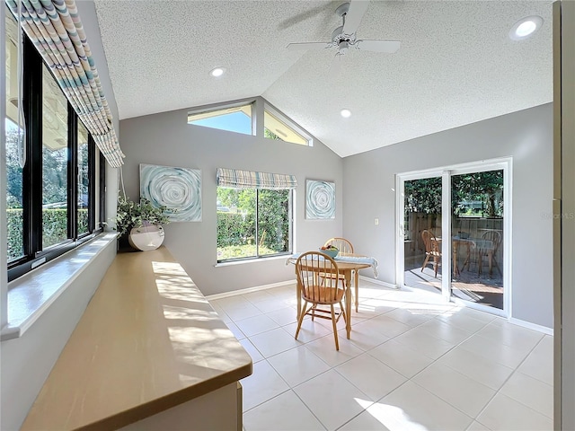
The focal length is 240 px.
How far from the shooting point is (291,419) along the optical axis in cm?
155

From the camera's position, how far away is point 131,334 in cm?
99

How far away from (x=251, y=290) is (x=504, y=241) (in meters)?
3.60

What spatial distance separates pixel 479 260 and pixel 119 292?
13.5 feet

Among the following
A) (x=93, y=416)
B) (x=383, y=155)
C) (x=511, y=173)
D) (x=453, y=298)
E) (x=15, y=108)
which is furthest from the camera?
(x=383, y=155)

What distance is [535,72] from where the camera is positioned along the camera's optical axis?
2.38 m

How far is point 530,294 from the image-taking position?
2807 millimetres

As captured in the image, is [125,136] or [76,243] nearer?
[76,243]

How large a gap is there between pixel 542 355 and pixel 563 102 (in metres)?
2.69

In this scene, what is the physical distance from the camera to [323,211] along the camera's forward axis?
15.6ft

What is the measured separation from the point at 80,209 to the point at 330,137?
12.8 ft

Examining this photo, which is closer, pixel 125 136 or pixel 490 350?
pixel 490 350

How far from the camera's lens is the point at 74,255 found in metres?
1.33

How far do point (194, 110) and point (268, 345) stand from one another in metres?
3.28

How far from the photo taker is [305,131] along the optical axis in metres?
4.61

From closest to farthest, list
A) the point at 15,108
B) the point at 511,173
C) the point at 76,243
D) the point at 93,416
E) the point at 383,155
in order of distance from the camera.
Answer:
the point at 93,416, the point at 15,108, the point at 76,243, the point at 511,173, the point at 383,155

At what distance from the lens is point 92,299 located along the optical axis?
4.58ft

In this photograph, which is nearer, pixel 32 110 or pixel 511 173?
pixel 32 110

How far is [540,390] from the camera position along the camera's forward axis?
5.96ft

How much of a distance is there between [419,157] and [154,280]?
395cm

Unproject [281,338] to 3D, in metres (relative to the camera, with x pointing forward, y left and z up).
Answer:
(2.54, 0.06, -1.31)

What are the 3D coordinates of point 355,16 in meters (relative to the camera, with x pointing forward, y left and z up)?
(1.82, -0.51, 1.51)

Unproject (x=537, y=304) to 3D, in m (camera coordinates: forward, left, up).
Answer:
(2.74, -2.86, -1.02)
